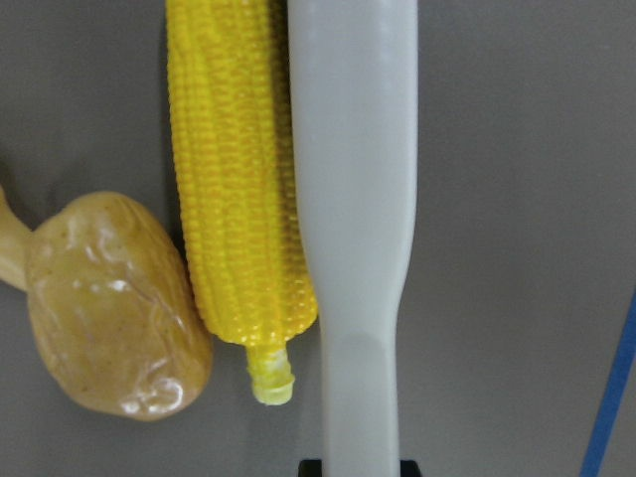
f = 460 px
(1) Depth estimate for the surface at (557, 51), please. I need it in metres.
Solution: about 0.202 metres
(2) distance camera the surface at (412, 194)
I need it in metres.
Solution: about 0.126 metres
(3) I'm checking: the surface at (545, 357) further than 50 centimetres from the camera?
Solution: no
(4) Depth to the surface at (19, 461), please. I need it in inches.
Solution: about 8.7 inches
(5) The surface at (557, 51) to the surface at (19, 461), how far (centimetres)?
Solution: about 31.6 centimetres
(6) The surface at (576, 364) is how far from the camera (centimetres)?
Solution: about 22.9 centimetres
